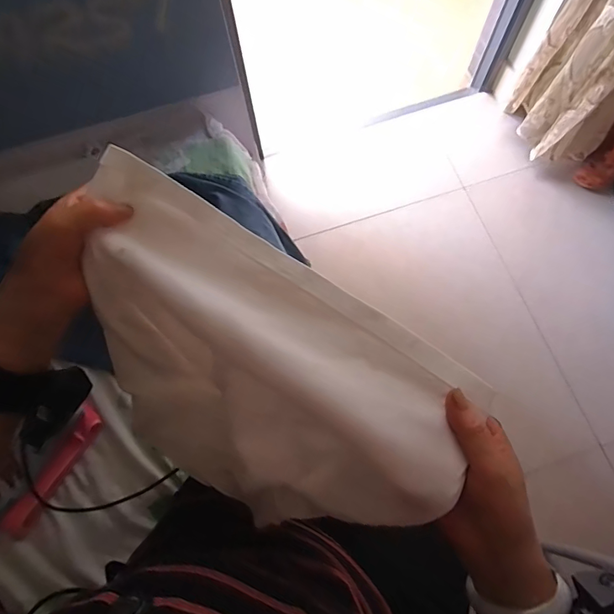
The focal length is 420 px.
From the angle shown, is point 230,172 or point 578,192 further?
point 578,192

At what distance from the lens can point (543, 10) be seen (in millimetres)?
1088

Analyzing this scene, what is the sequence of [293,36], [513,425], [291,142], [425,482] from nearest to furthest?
1. [425,482]
2. [513,425]
3. [291,142]
4. [293,36]

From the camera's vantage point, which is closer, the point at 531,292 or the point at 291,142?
the point at 531,292

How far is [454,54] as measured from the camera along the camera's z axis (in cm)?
154.3

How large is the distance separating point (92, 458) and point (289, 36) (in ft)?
5.139

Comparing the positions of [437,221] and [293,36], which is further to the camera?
[293,36]

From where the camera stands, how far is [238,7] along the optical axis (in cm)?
152.6

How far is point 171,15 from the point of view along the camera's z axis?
0.697 metres

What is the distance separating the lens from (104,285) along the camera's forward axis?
36.1 cm

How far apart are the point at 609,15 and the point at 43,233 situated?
1.229m

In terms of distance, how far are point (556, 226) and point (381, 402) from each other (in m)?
1.164

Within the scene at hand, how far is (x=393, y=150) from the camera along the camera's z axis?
1402mm

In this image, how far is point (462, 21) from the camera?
1.580 m

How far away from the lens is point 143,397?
19.38 inches

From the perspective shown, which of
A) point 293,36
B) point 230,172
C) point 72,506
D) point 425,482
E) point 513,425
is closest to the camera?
point 425,482

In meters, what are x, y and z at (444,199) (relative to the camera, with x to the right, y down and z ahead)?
(0.428, -0.333, 1.294)

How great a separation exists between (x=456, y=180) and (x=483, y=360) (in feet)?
1.889

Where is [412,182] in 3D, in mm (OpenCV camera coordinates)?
(339, -403, 1344)

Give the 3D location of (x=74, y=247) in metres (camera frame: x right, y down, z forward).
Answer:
(-0.185, -0.048, 0.336)

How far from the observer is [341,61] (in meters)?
1.572

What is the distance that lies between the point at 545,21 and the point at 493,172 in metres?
0.389

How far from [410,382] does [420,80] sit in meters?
1.568
